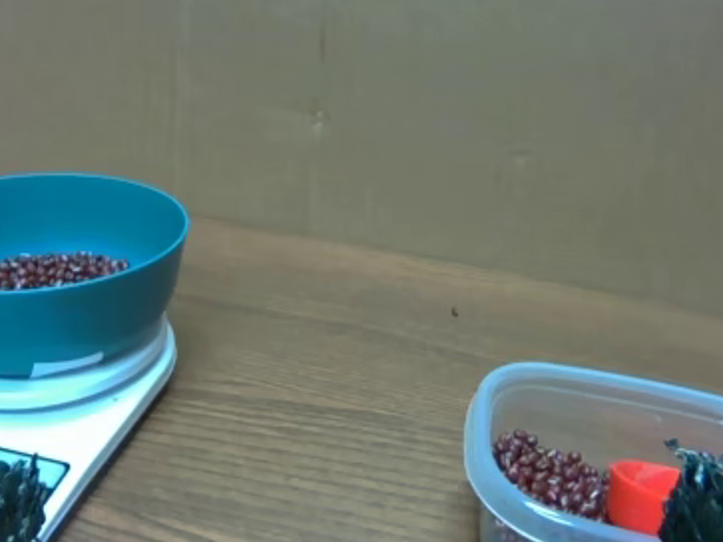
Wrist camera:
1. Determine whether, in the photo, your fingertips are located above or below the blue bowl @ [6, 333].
Below
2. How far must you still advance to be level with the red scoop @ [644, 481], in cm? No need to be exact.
~16 cm
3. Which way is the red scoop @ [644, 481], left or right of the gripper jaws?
Right
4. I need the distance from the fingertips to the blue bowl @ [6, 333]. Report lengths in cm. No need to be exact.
~27 cm
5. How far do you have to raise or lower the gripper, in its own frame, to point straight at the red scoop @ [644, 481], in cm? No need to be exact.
14 cm down
